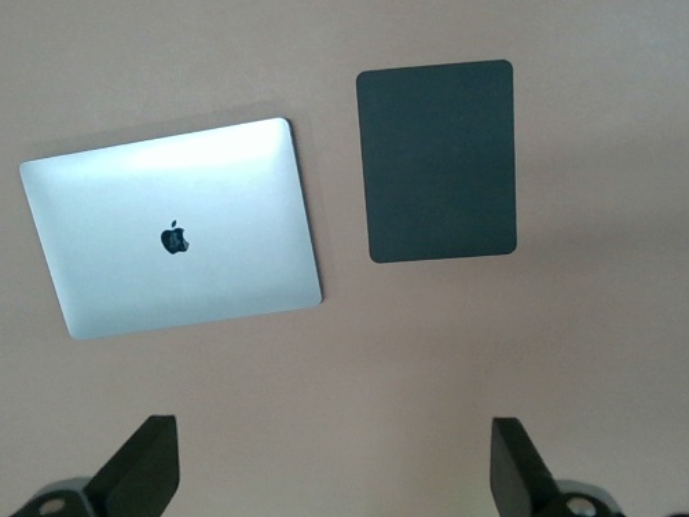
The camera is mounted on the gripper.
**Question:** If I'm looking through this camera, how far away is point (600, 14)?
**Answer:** 20.6 inches

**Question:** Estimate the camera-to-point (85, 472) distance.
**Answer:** 27.6 inches

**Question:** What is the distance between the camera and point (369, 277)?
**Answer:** 24.0 inches

